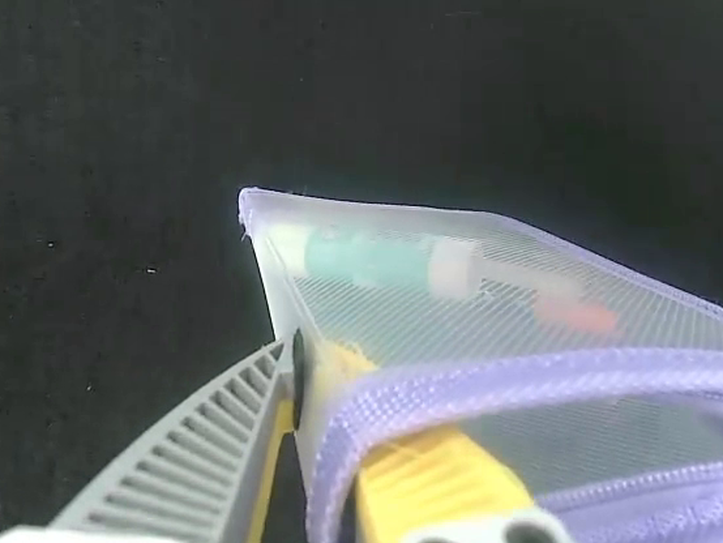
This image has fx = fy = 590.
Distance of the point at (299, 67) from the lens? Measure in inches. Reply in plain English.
Along the camera's viewing axis, the point at (299, 67) is 11.6 inches out.
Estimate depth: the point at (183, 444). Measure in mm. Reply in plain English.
The camera is separated from the point at (183, 444) by 98 millimetres.
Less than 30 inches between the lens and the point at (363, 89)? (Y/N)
Y
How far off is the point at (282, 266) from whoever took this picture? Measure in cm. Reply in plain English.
The point at (282, 266) is at a depth of 19.7 centimetres.
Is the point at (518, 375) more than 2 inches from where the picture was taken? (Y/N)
Y
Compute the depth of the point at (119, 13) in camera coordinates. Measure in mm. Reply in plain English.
The distance between the lens and the point at (119, 13) is 285 millimetres.
